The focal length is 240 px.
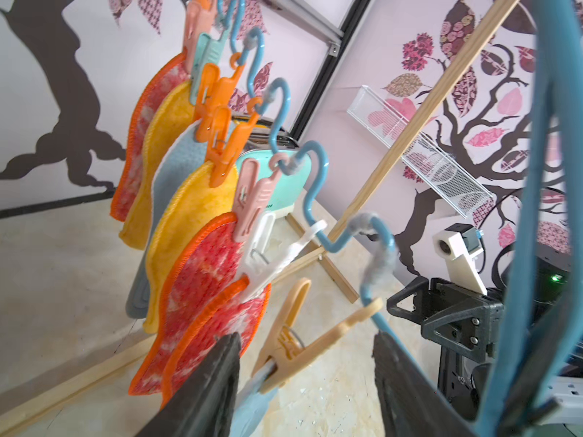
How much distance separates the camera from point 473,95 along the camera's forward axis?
1.933ft

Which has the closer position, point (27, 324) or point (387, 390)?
point (387, 390)

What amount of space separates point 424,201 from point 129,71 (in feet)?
2.51

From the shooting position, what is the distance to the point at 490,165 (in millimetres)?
609

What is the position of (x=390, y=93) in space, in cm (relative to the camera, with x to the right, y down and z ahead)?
(29.6, -34.9, 70.3)

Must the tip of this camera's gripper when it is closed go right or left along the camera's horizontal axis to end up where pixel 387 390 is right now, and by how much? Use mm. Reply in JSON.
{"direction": "right", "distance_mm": 27}

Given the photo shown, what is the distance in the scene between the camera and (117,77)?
1.316ft

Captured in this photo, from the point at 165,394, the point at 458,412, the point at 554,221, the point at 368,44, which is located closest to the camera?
the point at 165,394

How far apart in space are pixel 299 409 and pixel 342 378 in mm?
109

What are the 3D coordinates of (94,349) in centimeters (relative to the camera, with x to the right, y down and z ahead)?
(-24.5, 15.3, 32.3)

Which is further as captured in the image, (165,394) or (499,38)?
(499,38)

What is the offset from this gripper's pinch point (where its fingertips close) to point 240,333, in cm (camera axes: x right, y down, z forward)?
(-4.2, 3.3, 8.9)

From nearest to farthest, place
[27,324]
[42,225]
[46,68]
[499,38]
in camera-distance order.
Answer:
[27,324] → [46,68] → [42,225] → [499,38]

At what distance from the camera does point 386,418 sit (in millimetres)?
83

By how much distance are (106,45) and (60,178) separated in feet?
0.73

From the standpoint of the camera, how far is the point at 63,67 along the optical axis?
0.35 m

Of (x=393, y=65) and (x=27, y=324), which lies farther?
(x=393, y=65)

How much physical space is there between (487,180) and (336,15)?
1.981 feet

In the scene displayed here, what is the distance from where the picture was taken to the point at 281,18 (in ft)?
1.82

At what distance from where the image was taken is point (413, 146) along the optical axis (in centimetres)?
69.6

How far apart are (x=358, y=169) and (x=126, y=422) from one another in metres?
0.77

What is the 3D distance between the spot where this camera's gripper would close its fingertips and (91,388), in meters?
0.34

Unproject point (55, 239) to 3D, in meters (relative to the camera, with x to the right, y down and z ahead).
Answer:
(-0.357, 0.028, 0.389)

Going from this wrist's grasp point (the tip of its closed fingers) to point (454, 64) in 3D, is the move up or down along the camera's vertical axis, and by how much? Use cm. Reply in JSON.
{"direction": "up", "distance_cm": 26.8}

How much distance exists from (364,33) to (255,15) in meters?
0.37

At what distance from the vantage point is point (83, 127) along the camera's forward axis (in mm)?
413

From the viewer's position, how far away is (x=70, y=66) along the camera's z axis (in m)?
0.35
